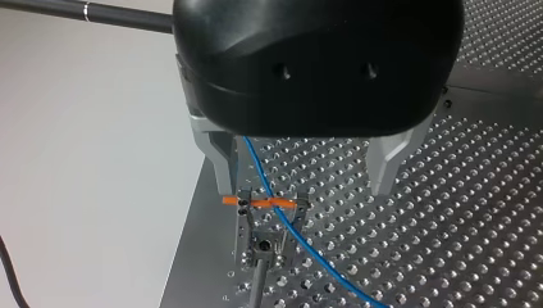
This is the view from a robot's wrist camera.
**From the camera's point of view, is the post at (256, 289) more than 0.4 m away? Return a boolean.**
false

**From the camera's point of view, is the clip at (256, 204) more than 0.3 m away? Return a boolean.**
false

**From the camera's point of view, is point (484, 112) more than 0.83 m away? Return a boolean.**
false

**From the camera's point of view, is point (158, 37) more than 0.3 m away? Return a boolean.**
true

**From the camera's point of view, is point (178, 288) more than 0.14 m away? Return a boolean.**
true

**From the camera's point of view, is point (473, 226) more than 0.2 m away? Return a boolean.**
true

